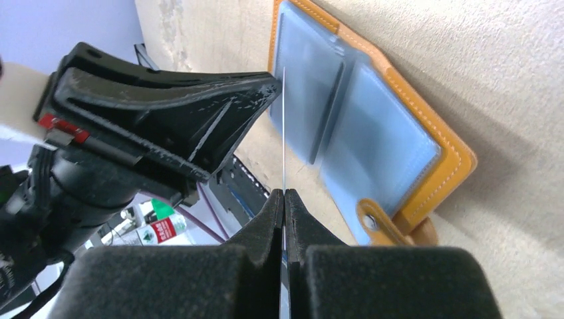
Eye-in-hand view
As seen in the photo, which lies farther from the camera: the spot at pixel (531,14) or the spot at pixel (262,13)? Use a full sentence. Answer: In this photo, of the spot at pixel (531,14) and the spot at pixel (262,13), the more distant one is the spot at pixel (262,13).
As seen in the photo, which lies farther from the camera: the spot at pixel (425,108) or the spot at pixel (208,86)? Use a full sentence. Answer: In this photo, of the spot at pixel (425,108) and the spot at pixel (208,86), the more distant one is the spot at pixel (208,86).
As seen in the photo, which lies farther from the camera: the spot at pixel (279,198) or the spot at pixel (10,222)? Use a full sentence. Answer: In this photo, of the spot at pixel (279,198) and the spot at pixel (10,222), the more distant one is the spot at pixel (10,222).
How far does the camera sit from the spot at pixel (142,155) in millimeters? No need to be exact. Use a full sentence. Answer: The estimated depth of the spot at pixel (142,155) from the camera is 168 mm.
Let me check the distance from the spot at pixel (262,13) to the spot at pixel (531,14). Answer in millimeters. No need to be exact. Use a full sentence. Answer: The distance of the spot at pixel (262,13) from the spot at pixel (531,14) is about 169 mm.
